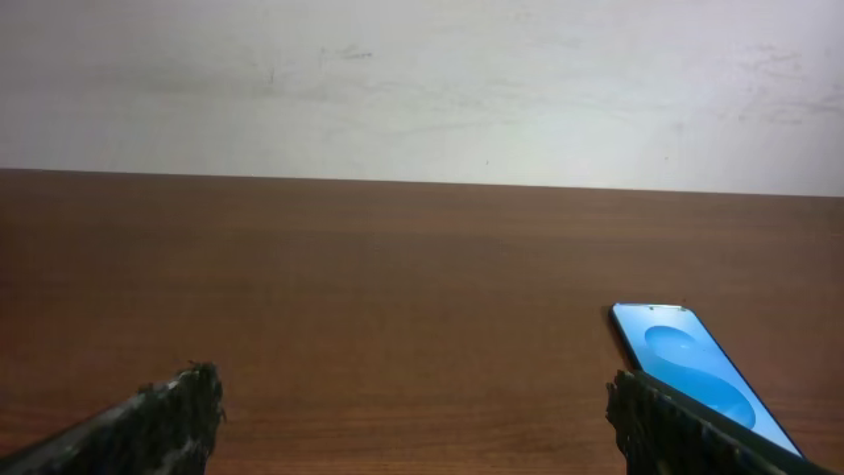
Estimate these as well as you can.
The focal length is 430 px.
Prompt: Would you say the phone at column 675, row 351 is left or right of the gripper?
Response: Confirmed: right.

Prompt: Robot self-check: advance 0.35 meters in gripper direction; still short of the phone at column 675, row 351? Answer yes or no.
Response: no

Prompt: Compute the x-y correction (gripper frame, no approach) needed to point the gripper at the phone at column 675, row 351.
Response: You'd move 0.204 meters to the right and 0.160 meters down.

